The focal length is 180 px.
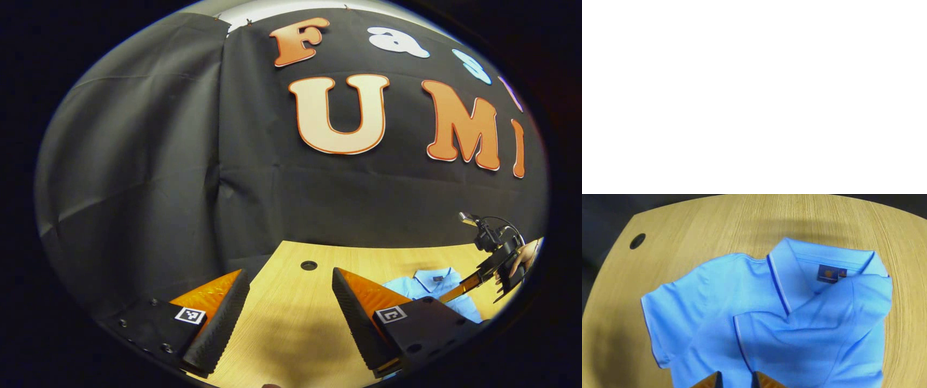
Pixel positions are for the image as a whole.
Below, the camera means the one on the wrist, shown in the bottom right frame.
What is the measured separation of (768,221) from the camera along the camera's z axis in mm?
289

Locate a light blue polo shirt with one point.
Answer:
(765, 328)

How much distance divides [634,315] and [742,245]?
243 mm

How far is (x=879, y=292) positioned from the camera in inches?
7.44

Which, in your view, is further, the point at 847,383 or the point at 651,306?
the point at 651,306

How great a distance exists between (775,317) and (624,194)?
49.2 cm

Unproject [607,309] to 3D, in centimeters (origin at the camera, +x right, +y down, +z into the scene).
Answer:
(-33.2, 4.3, 29.2)

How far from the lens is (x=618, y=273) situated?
1.061 ft

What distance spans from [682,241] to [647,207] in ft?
0.765

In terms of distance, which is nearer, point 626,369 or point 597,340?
point 626,369

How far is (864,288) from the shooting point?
0.649 feet

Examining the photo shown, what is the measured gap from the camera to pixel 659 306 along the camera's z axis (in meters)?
0.252

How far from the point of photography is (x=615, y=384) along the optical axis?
0.220 meters

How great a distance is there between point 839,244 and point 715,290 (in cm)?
21.0

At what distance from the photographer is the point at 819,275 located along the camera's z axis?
0.229 m

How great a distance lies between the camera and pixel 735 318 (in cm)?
22.3

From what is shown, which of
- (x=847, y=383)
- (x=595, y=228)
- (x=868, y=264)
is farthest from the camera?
(x=595, y=228)

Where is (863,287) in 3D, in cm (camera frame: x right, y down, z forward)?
(14.4, -0.7, 19.8)
